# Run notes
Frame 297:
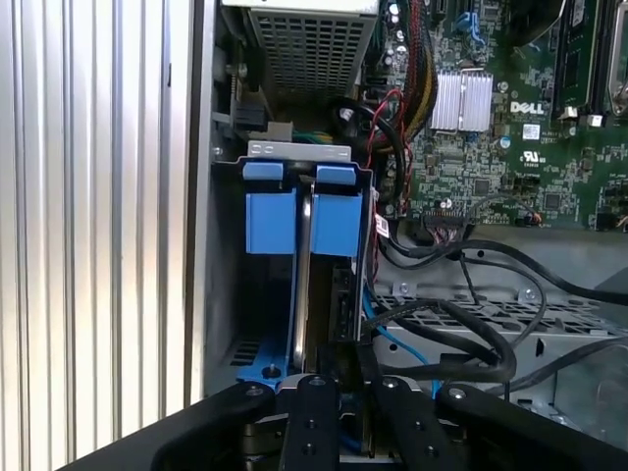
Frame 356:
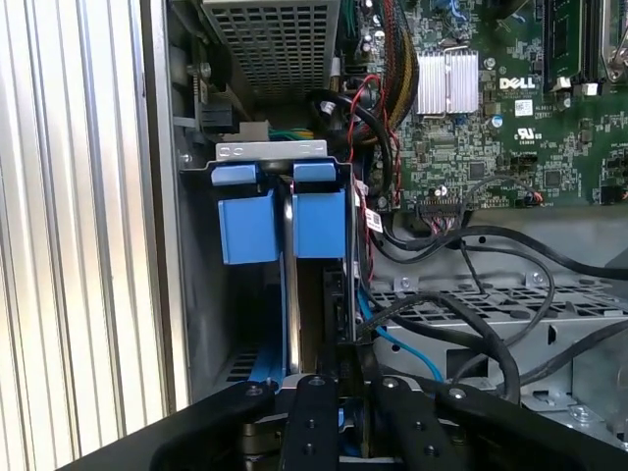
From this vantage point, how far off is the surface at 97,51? around 29.7 centimetres
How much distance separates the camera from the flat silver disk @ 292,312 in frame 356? around 17.0 centimetres
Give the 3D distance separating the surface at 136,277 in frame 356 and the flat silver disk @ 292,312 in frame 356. around 19.3 centimetres
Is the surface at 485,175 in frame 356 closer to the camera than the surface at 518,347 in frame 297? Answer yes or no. no
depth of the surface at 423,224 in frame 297 around 30.6 centimetres
